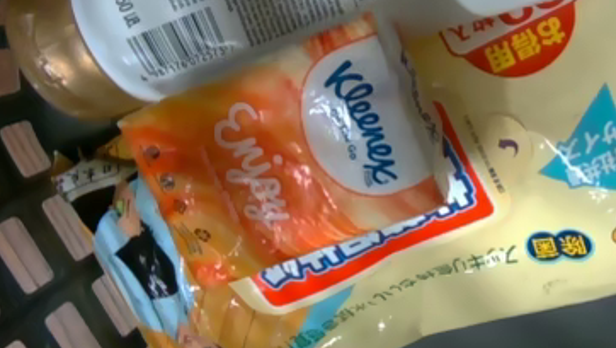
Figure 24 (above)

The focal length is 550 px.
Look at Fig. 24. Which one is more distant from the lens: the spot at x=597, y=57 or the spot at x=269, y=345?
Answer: spot at x=269, y=345
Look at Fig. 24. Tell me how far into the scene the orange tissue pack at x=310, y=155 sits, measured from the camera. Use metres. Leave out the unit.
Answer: 0.137
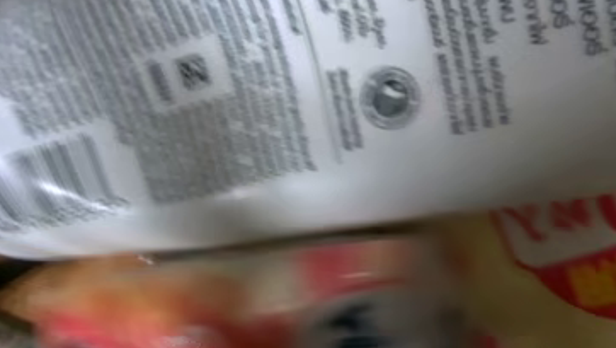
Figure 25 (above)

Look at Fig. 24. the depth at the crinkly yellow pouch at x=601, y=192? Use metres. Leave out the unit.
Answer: 0.151
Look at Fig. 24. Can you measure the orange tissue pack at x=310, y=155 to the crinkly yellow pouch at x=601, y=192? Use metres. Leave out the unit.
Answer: 0.086
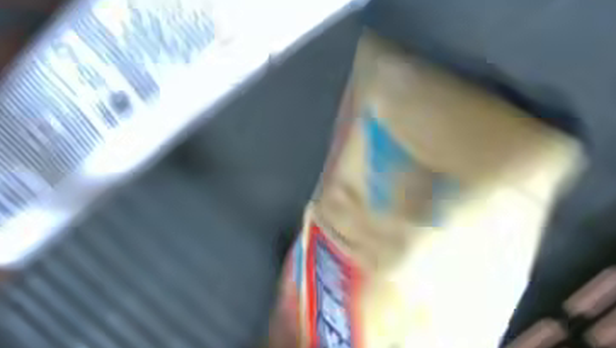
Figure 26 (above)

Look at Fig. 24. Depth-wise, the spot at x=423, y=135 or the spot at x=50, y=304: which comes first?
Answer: spot at x=423, y=135
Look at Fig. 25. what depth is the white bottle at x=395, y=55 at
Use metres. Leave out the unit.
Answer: 0.074
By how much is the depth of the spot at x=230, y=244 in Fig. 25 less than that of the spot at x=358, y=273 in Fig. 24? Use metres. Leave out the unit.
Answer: 0.093
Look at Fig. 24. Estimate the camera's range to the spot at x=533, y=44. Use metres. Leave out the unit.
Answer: 0.147
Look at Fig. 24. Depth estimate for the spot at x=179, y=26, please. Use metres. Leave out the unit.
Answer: 0.160
